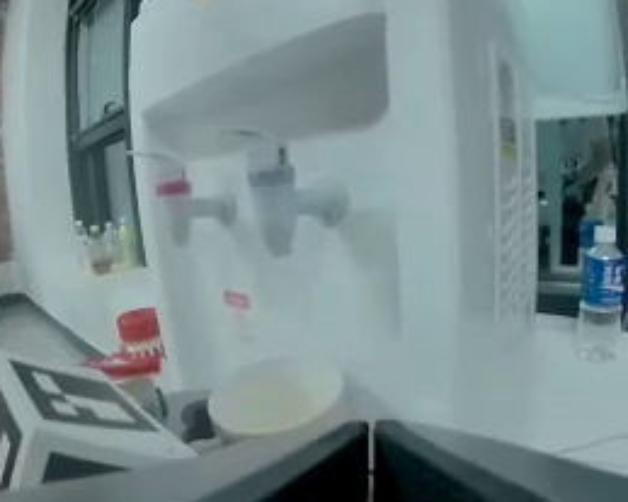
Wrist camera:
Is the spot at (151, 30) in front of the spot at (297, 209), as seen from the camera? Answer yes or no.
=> No.
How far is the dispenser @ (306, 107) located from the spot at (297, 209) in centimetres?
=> 7.0 cm.
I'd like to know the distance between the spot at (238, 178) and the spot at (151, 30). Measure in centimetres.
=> 14.6 cm.
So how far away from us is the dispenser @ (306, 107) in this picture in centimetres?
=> 21.7 cm.
